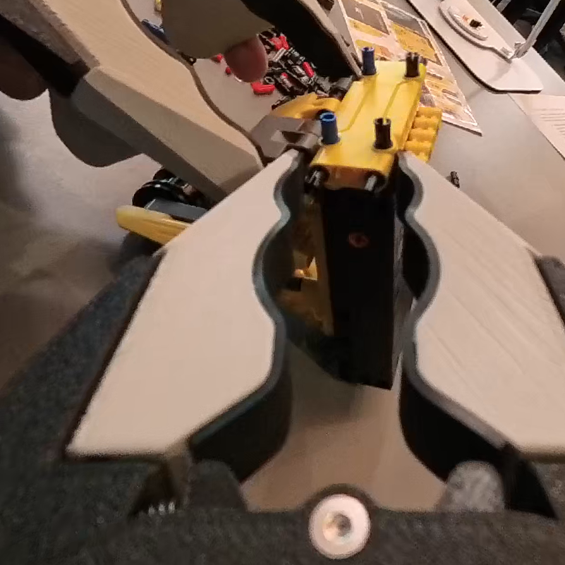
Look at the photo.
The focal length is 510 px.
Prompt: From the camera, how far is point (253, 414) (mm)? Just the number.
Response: 73

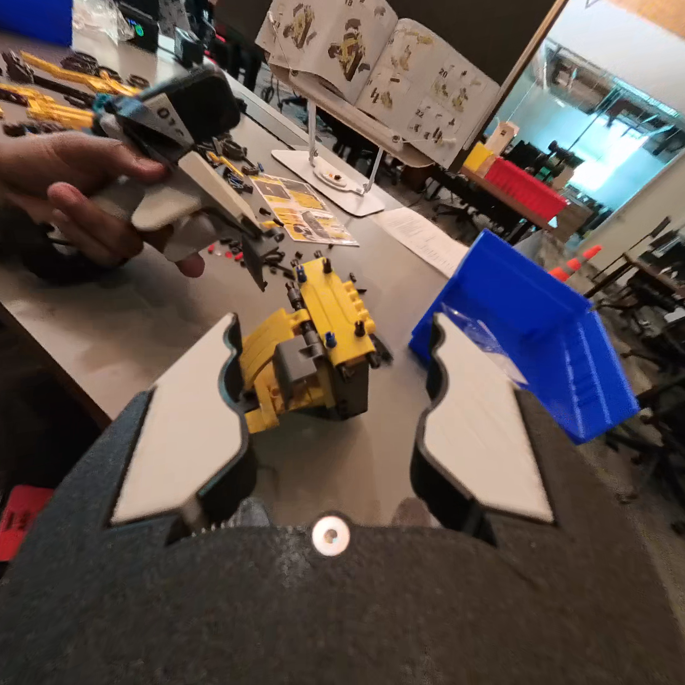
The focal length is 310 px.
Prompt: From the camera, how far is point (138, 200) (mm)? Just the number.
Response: 215

